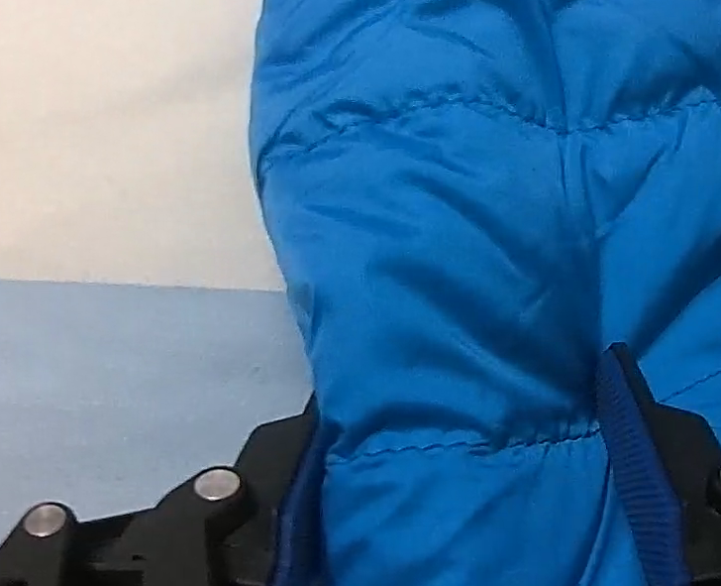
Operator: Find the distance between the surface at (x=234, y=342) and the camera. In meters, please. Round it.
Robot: 0.19 meters
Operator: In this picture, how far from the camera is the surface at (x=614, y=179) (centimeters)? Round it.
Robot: 12 centimeters
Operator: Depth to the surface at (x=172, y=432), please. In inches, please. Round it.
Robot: 7 inches
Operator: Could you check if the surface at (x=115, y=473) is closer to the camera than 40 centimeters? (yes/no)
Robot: Yes
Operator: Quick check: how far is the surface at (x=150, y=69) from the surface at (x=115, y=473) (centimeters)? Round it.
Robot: 16 centimeters
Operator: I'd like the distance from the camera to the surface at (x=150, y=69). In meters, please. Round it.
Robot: 0.24 meters
